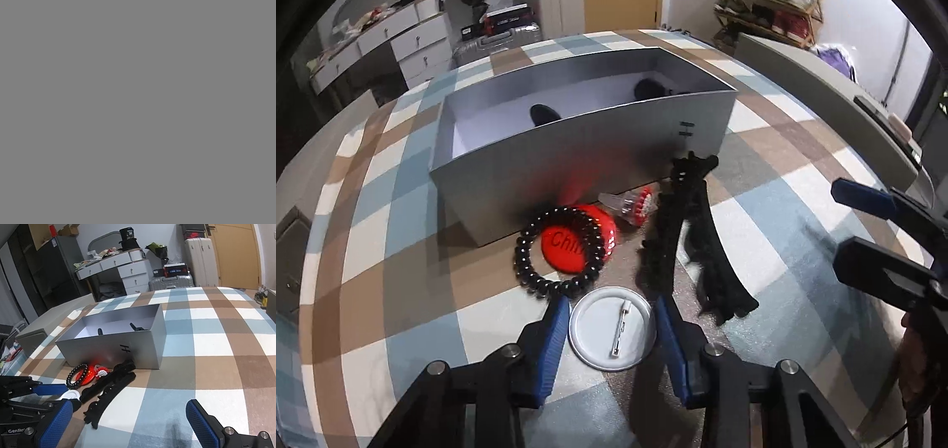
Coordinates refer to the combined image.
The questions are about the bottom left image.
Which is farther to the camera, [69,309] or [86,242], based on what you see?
[86,242]

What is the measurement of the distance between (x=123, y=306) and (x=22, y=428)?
0.471 meters

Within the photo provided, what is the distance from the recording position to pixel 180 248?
1690 millimetres

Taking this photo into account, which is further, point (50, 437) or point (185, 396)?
point (185, 396)

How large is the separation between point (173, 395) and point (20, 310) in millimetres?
3530

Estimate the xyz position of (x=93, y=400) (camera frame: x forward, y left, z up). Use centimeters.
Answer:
(17.6, 6.2, -8.9)

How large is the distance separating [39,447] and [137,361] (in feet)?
0.552

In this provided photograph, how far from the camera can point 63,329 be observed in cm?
49.0

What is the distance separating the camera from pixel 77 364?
0.250 metres

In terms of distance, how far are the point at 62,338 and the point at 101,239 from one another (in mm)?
2166

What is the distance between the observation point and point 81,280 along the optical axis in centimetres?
192.5

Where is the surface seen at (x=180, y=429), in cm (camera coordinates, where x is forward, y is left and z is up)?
(11.7, -4.5, -9.2)

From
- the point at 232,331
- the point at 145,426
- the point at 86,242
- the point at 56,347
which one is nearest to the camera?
the point at 145,426

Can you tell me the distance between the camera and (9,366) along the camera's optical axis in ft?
2.011

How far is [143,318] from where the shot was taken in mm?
269

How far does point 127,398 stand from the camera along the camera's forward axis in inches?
6.64

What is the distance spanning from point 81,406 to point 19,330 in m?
1.815

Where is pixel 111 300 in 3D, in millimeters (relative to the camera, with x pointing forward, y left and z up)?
(630, 119, 163)

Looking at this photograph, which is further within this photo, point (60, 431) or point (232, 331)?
point (232, 331)

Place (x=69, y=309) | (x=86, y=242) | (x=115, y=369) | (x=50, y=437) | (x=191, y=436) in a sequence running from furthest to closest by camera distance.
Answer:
(x=86, y=242) → (x=69, y=309) → (x=115, y=369) → (x=191, y=436) → (x=50, y=437)

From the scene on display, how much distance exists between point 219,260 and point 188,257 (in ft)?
1.879

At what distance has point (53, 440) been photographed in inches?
2.27

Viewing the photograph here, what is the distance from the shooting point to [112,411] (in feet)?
0.511
